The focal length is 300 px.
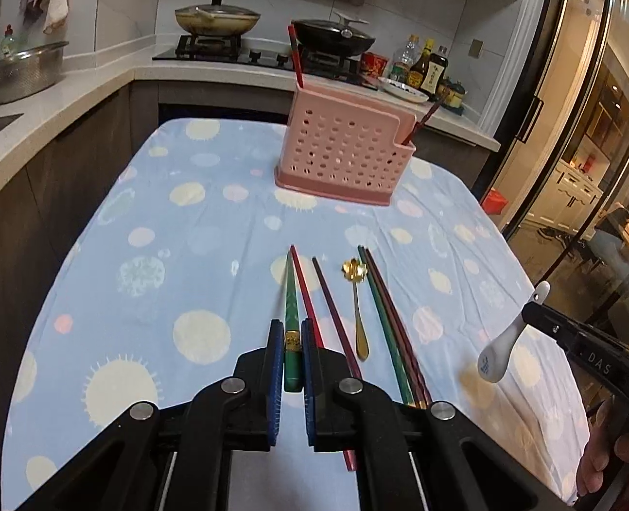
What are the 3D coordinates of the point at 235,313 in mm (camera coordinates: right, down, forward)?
(-70, 52, 257)

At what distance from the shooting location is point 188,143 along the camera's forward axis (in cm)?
44.2

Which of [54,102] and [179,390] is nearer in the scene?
[179,390]

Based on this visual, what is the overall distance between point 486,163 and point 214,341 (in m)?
1.25

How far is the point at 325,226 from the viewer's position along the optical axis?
15.00 inches

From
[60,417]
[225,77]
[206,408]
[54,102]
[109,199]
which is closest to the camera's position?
[206,408]

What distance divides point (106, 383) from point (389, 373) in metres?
0.24

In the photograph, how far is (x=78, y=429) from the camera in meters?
0.14

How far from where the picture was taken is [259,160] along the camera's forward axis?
458mm

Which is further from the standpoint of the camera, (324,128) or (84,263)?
(324,128)

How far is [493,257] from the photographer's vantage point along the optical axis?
0.46 m

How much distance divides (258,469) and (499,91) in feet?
4.48

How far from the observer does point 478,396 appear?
0.26 meters

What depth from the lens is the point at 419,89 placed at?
43.93 inches

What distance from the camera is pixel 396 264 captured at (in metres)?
0.37

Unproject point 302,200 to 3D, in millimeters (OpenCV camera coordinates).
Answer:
(-17, -75, 405)

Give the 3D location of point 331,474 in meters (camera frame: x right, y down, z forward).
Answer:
(0.016, 0.163, 0.179)

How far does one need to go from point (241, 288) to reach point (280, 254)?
65 millimetres

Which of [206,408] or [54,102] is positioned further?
[54,102]

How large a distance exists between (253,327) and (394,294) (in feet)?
0.53

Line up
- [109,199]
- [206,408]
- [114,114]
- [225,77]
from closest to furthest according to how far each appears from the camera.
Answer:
[206,408] → [109,199] → [114,114] → [225,77]

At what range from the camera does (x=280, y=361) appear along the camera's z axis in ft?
0.30

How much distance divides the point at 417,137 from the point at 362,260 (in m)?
0.78
